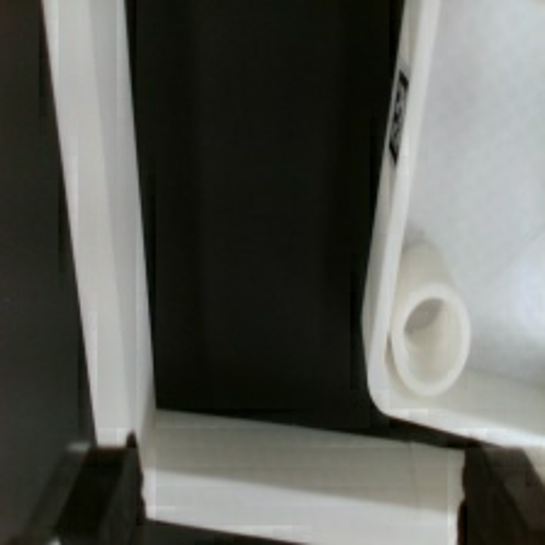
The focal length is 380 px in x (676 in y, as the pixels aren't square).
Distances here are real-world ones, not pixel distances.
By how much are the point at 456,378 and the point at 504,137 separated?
0.067 meters

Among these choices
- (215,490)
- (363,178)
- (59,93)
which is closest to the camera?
(59,93)

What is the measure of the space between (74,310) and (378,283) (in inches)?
6.71

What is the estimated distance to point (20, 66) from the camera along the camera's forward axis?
19.3cm

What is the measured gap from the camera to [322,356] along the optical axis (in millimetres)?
216

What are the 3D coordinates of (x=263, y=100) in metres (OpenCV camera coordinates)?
(-0.006, -0.046, 0.186)

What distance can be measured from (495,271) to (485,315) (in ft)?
0.046

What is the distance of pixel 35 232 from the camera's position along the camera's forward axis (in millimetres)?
214

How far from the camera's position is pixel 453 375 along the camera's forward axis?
18.0 centimetres

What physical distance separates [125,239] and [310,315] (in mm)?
98

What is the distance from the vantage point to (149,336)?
0.223 meters

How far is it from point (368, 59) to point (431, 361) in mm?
87

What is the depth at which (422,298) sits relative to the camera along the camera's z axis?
177 millimetres

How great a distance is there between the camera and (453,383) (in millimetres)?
197

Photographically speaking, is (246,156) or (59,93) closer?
(59,93)

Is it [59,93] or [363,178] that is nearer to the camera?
[59,93]

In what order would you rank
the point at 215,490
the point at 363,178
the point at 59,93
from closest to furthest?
the point at 59,93, the point at 363,178, the point at 215,490

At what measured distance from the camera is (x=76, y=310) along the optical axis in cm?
22.3

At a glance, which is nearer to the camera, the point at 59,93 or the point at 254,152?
the point at 59,93

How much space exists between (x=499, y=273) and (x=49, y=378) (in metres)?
0.257

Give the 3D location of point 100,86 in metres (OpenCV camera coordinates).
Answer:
(-0.075, -0.044, 0.166)

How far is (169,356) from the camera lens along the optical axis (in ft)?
0.741

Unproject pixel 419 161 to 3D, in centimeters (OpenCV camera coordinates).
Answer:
(6.9, -2.9, 18.5)
